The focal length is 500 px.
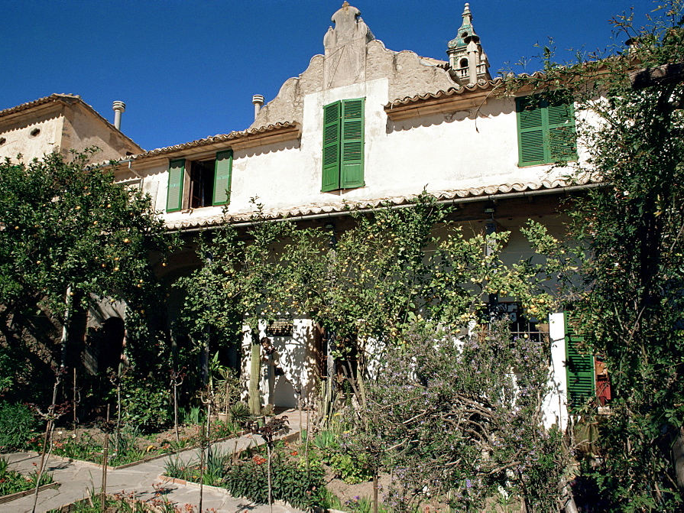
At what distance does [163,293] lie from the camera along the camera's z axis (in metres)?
9.54

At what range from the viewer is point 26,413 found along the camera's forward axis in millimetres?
7891

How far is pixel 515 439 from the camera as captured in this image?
3534 millimetres

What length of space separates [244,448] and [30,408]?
10.9 ft

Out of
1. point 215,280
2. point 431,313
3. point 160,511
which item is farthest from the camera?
point 215,280

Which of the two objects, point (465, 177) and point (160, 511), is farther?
point (465, 177)

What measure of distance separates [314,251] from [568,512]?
5.62 m

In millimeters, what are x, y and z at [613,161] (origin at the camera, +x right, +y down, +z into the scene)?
(2150, -751, 3937)

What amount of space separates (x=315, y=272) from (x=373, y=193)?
2746mm

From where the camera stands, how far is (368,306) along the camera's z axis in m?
7.56

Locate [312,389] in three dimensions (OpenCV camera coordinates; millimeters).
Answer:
(-582, 2669, 10011)

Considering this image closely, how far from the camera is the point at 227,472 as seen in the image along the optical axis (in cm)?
609

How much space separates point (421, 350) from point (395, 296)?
3.19 metres

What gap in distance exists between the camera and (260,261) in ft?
30.7

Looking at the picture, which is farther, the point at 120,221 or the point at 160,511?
the point at 120,221

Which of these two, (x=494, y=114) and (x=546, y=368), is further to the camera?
(x=494, y=114)

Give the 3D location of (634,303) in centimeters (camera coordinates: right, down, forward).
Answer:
(220, 36, 373)

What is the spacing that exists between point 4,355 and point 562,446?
27.2 ft

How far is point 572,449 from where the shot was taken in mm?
3700

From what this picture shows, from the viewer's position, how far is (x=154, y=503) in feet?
17.0

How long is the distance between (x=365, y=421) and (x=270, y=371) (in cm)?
605

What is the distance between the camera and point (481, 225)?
8932 mm

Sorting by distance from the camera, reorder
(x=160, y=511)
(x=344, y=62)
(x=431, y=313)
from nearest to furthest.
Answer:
(x=160, y=511) < (x=431, y=313) < (x=344, y=62)
